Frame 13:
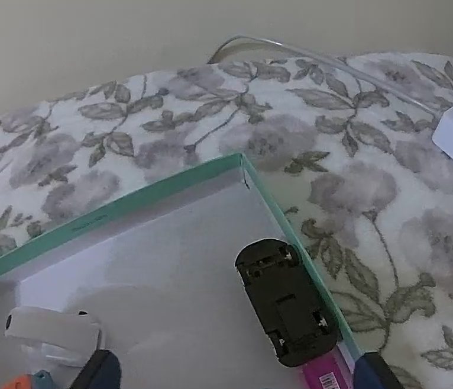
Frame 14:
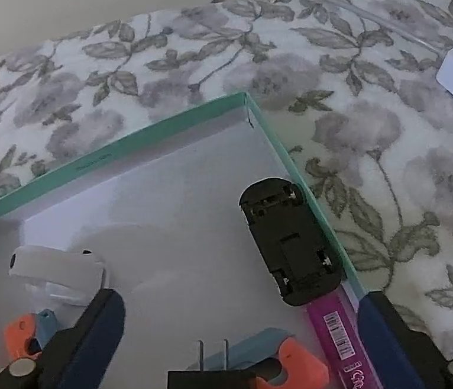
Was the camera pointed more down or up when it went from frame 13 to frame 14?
Down
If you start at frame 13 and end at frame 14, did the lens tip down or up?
Down
